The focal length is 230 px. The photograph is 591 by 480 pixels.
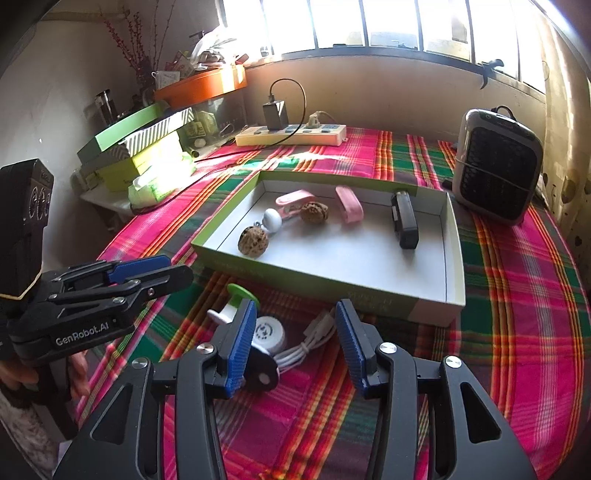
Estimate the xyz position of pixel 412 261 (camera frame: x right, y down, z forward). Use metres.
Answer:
(0.113, 0.014, 0.195)

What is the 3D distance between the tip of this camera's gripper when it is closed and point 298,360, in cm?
5.1

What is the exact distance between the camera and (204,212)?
0.31 meters

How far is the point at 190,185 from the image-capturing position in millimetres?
383

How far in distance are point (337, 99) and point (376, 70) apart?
0.467 feet

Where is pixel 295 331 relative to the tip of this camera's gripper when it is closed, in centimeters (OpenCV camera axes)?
(0.0, 2.9, 4.1)

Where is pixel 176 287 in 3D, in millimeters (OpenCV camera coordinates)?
(-84, 29, 145)

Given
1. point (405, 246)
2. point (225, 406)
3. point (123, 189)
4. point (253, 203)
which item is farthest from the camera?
point (123, 189)

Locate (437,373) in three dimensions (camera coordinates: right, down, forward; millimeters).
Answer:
(54, 47, 63)

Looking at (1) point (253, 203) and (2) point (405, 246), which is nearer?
(2) point (405, 246)

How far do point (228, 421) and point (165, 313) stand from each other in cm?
12.6

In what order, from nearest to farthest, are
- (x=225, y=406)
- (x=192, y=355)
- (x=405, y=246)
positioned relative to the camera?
(x=192, y=355), (x=225, y=406), (x=405, y=246)

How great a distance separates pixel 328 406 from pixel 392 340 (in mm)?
68

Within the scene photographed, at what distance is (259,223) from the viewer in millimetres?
255

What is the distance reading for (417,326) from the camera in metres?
0.15

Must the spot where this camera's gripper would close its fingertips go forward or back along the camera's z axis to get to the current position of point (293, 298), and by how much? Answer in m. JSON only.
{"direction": "forward", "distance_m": 0.062}

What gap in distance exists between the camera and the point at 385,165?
33.3 centimetres

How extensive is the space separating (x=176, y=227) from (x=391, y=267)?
28.5cm

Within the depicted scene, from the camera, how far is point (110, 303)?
8.5 cm

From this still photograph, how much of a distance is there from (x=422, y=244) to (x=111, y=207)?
0.67 metres

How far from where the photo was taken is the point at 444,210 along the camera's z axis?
0.698 ft

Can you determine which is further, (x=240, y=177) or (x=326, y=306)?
(x=240, y=177)

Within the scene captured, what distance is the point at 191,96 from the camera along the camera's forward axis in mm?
457

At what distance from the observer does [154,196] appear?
343mm

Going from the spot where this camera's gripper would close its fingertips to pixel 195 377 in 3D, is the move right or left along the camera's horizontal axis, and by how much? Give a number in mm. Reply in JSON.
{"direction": "left", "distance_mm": 34}

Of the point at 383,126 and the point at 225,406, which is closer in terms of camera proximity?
the point at 225,406

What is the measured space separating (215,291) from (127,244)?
0.711 feet
